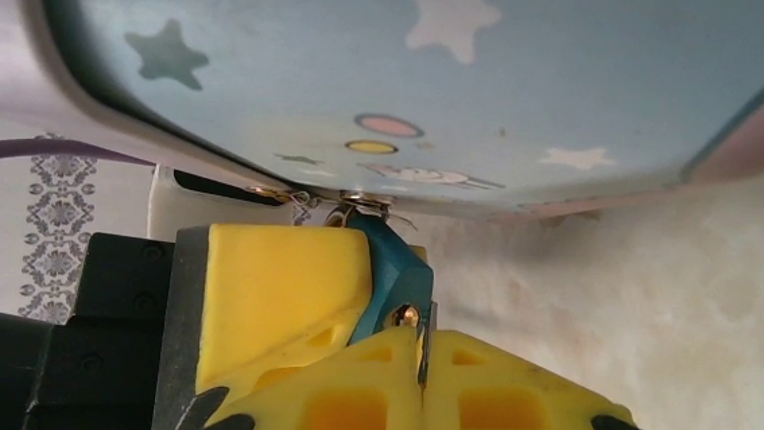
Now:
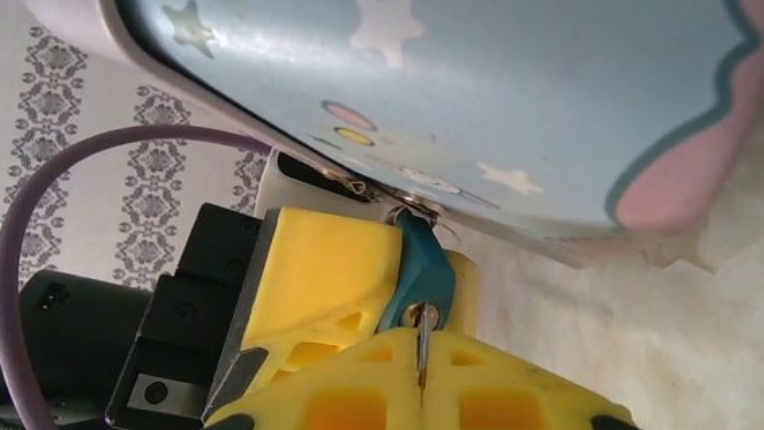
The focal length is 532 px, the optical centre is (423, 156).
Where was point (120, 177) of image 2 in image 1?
[19, 234]
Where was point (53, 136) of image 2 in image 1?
out of view
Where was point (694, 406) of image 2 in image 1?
[597, 357]
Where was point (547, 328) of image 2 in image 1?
[466, 318]
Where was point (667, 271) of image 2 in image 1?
[560, 228]
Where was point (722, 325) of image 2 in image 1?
[611, 267]
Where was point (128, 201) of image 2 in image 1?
[30, 259]
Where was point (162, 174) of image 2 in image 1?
[68, 226]
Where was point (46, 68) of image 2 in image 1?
out of view
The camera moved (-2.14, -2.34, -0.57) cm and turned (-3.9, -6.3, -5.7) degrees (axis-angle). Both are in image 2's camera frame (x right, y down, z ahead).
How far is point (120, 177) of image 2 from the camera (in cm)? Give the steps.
Match in image 1: (19, 234)
Lens distortion: small
Corrected for the turn = (19, 234) rotated by (3.9, 6.3, 5.7) degrees = (103, 159)
Parallax in y = 159 - 177 = -18 px
Pixels from centre = 159 - 156 = 3 px
Depth = (focal length * move down - pixels from centre * move ahead) / parallax = (532 * (-2.34) - 3 * (-0.57)) / (-18) = (-1244.88 - (-1.71)) / (-18) = -1243.17 / (-18) = 69.1 cm
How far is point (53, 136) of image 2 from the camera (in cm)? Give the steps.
Match in image 1: out of view, so can't triangulate
Estimated depth ≈ 66.7 cm
